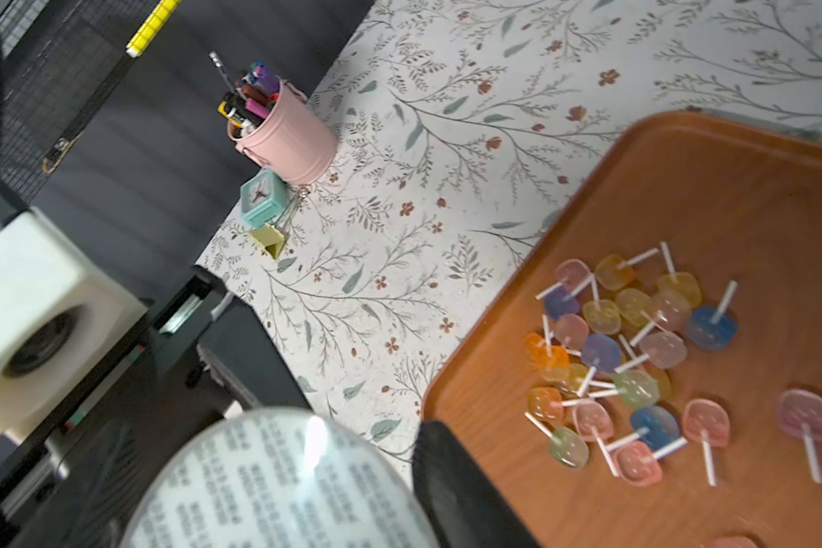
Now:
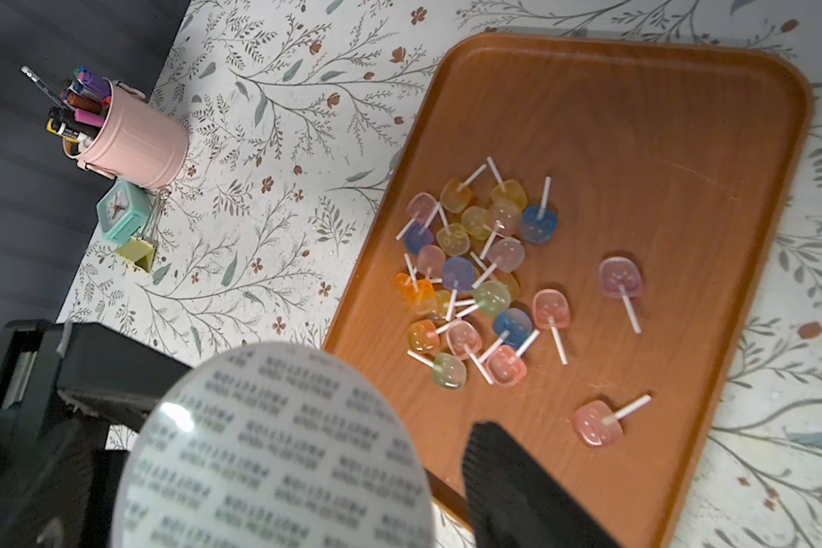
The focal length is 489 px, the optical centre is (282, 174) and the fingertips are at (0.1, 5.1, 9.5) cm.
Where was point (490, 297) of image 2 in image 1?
[633, 387]
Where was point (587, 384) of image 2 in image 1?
[735, 516]
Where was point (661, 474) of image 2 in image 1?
out of view
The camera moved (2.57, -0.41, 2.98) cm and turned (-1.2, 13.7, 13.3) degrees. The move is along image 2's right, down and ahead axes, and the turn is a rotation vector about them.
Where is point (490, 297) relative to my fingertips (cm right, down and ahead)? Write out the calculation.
Match in image 1: (633, 387)
Lens distortion: small, but non-square pixels can throw off triangulation
Estimated depth: about 32.5 cm
Right of the camera: about 13.9 cm
Down from the camera: about 7.7 cm
Offset = (right, down, depth) - fingertips = (13.9, 7.7, 32.5) - (0.1, 5.1, 9.5) = (13.8, 2.6, 23.0) cm
Would closing now pinch that exact spot? no
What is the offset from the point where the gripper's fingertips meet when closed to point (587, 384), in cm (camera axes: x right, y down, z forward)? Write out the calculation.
Match in image 1: (735, 516)
Lens distortion: small, but non-square pixels can throw off triangulation
Estimated depth: about 28.4 cm
Right of the camera: about 17.8 cm
Down from the camera: about 11.4 cm
Offset = (right, down, depth) - fingertips = (17.8, 11.4, 28.4) - (0.1, 5.1, 9.5) = (17.7, 6.3, 18.9) cm
Would closing now pinch that exact spot? no
